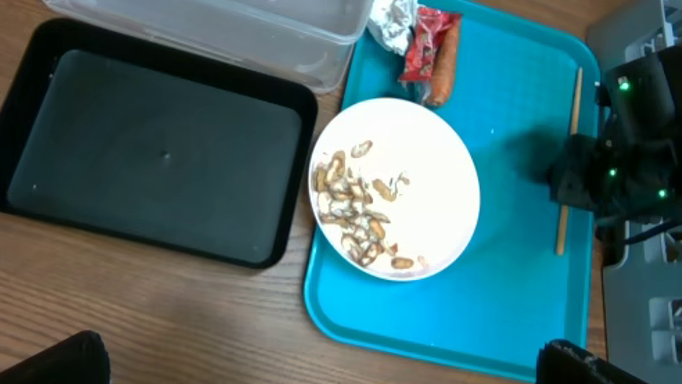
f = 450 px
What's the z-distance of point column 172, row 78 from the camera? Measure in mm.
Looks like 455 millimeters.
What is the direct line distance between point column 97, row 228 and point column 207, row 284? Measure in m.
Just about 0.111 meters.
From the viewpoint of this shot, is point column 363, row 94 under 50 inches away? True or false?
true
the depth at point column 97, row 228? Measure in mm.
The depth is 398 millimeters.
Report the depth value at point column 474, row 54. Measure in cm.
Approximately 54.3 centimeters.
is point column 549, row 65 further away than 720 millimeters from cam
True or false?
false
